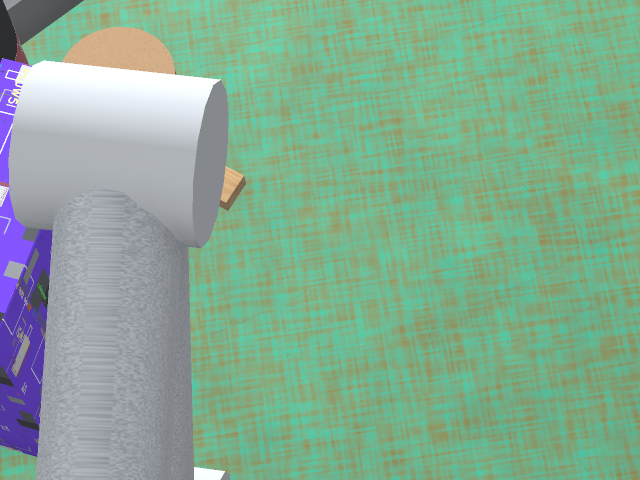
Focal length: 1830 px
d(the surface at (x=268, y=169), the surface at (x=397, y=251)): 0.4 feet
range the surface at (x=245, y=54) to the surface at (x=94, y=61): 0.4 feet
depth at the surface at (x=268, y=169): 4.2 feet
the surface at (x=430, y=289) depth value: 4.0 feet
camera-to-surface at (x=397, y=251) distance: 4.1 feet
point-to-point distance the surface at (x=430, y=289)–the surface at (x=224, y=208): 0.5 feet
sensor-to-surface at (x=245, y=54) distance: 4.3 feet
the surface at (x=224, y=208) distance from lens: 4.2 feet
